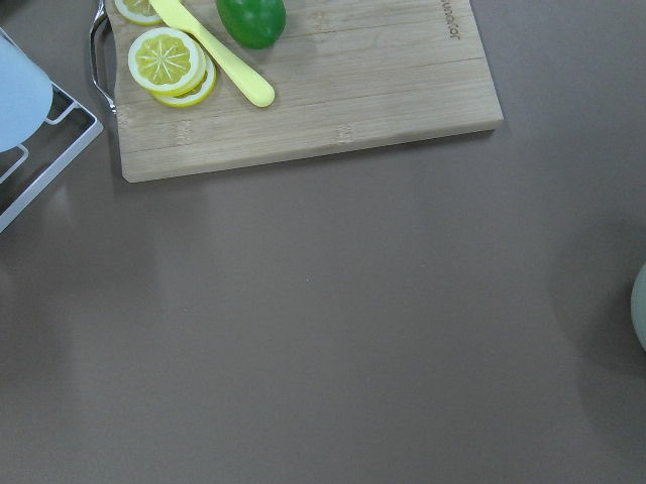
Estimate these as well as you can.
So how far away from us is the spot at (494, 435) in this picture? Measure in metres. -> 0.368 metres
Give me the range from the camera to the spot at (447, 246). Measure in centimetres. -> 40.0 centimetres
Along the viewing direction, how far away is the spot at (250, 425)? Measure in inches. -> 14.1 inches
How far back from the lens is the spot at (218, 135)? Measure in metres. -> 0.391 metres
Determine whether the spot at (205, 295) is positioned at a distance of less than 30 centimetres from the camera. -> No
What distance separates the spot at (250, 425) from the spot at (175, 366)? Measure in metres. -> 0.074 metres
